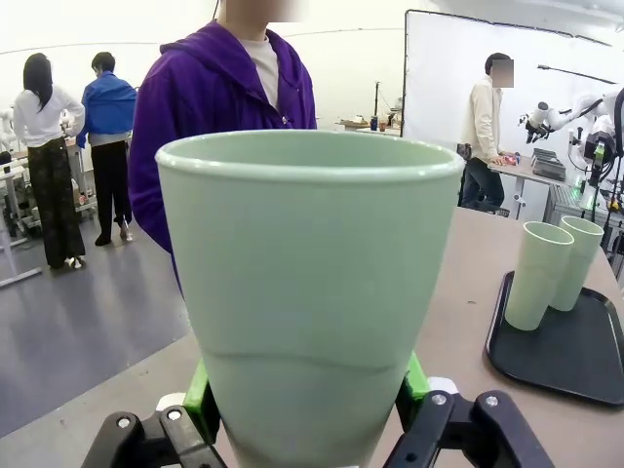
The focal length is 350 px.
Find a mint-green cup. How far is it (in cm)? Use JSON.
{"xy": [308, 234], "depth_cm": 5.8}
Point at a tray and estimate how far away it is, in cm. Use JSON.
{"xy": [570, 356], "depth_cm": 41.1}
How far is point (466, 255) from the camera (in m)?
0.734
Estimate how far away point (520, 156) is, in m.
2.308
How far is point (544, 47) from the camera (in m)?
2.552
